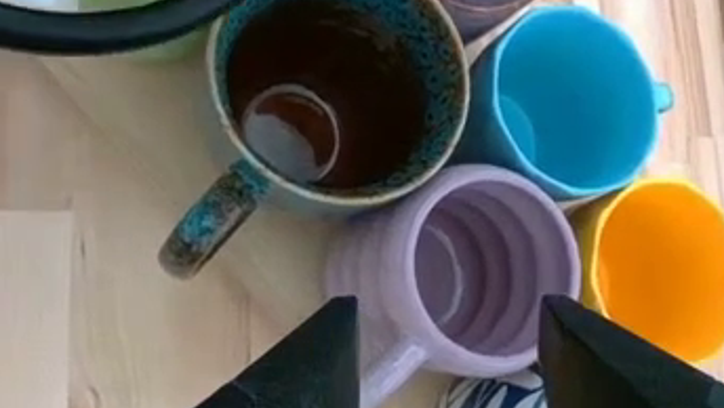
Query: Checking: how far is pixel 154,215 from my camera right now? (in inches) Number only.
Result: 14.7
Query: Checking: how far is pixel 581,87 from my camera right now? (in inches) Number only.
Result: 13.4
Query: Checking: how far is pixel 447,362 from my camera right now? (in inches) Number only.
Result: 10.2
